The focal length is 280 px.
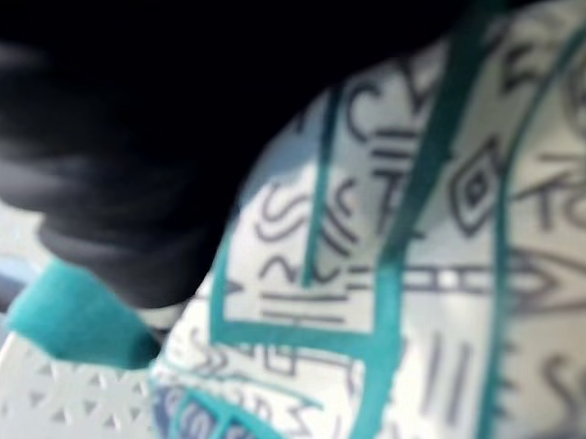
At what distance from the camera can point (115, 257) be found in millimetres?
63

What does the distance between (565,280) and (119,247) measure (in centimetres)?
8.1

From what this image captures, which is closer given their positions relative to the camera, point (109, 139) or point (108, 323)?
point (109, 139)

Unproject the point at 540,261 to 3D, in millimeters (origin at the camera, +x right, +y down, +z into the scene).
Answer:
(37, 6, 43)

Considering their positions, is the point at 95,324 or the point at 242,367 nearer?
the point at 242,367

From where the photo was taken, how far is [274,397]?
0.213 ft

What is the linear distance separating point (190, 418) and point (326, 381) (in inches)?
1.83

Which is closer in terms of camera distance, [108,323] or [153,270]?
[153,270]

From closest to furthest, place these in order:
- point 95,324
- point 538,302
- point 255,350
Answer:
point 538,302, point 255,350, point 95,324

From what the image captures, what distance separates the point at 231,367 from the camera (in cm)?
6.8

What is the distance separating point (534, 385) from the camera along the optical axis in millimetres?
41

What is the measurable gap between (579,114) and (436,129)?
2.1 centimetres

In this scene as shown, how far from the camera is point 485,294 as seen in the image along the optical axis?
0.047 m

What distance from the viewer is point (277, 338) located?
0.061 m

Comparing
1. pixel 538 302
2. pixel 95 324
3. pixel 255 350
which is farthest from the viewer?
pixel 95 324

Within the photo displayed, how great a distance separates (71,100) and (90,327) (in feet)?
0.292

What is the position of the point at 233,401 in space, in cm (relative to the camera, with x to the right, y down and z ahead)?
(-1.6, 4.9, 7.3)

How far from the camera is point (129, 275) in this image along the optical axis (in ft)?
0.221

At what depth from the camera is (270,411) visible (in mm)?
68

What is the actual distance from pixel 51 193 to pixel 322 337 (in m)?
0.061

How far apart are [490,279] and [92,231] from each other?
7.6cm

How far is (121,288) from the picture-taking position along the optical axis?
0.071 meters

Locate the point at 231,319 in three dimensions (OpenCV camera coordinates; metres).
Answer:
(-0.014, 0.023, 0.063)
